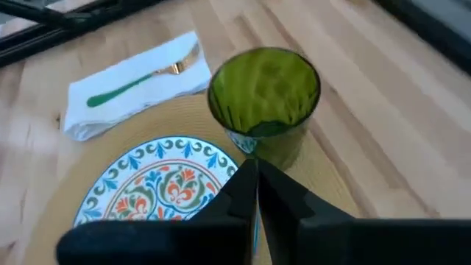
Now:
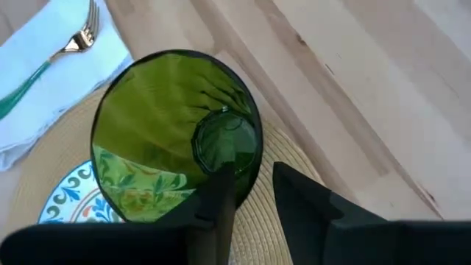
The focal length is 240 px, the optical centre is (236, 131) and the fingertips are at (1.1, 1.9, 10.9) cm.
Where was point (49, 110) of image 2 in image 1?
[139, 102]
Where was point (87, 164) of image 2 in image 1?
[156, 141]
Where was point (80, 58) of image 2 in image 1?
[174, 77]
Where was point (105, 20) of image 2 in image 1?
[200, 57]
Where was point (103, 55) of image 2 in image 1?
[191, 76]
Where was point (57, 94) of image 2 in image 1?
[149, 94]
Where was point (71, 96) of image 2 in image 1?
[158, 97]
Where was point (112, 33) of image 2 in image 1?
[203, 64]
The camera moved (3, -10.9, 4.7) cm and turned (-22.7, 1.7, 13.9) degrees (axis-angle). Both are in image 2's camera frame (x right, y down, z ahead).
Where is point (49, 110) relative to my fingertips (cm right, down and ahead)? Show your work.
Same point in image 1: (139, 102)
Lens distortion: small
Without the rotation = (139, 102) rotated by (22.7, -1.7, -13.9) degrees = (101, 25)
Disparity in y = 25 - 110 = -85 px
Pixels from centre = 25 - 131 = -106 px
Depth = (focal length * move down - pixels from centre * move ahead) / disparity = (240 * (-10.9) - (-106) * 4.7) / (-85) = (-2616 - (-498.2)) / (-85) = -2117.8 / (-85) = 24.9 cm
Right of the camera: about -19.6 cm
Down from the camera: about -2.2 cm
Offset = (right, down, depth) - fingertips = (-19.6, -2.2, 24.9) - (1.1, 1.9, 10.9) = (-20.7, -4.1, 14.0) cm
If I closed now, would that point be between the fingertips? no
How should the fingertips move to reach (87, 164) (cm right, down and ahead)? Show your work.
Same point in image 1: (156, 141)
Lens distortion: small
Without the rotation = (156, 141) rotated by (22.7, -1.7, -13.9) degrees = (137, 65)
Disparity in y = 65 - 164 = -99 px
Pixels from centre = 65 - 131 = -66 px
Depth = (focal length * move down - pixels from centre * move ahead) / disparity = (240 * (-10.9) - (-66) * 4.7) / (-99) = (-2616 - (-310.2)) / (-99) = -2305.8 / (-99) = 23.3 cm
Right of the camera = (x - centre x) * depth / focal length = (87 - 236) * 23.3 / 240 = -14.5 cm
Down from the camera = (y - centre y) * depth / focal length = (164 - 131) * 23.3 / 240 = 3.2 cm
Offset = (right, down, depth) - fingertips = (-14.5, 3.2, 23.3) - (1.1, 1.9, 10.9) = (-15.6, 1.3, 12.4) cm
If I closed now, would that point be between the fingertips? no
